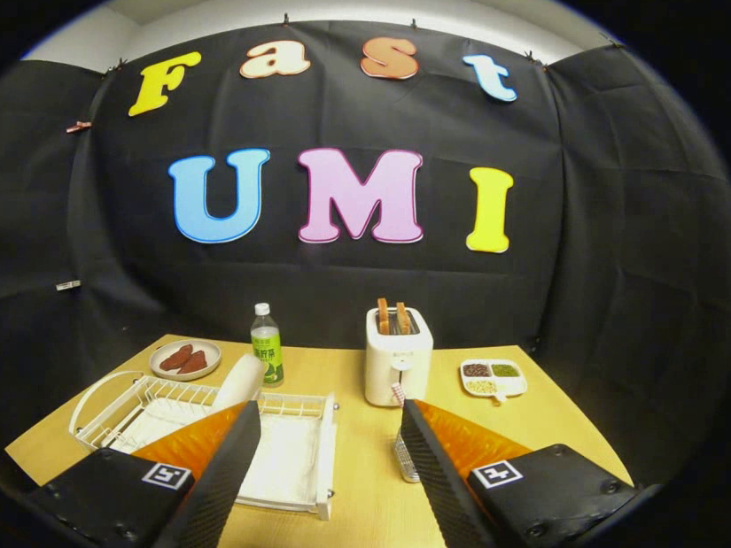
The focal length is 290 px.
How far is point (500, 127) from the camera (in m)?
0.681
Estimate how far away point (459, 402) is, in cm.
51.7
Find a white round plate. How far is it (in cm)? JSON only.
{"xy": [212, 352], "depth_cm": 71.6}
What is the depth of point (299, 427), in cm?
45.7
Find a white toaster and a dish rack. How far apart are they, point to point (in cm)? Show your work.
White toaster: at (397, 361), depth: about 48.4 cm
Dish rack: at (161, 404), depth: about 47.8 cm
Difference in the image plane: about 48.5 cm
Depth difference = 48.4 - 47.8 = 0.6 cm
Total distance = sqrt(difference in the image plane^2 + depth difference^2) = sqrt(48.5^2 + 0.6^2) = 48.5 cm
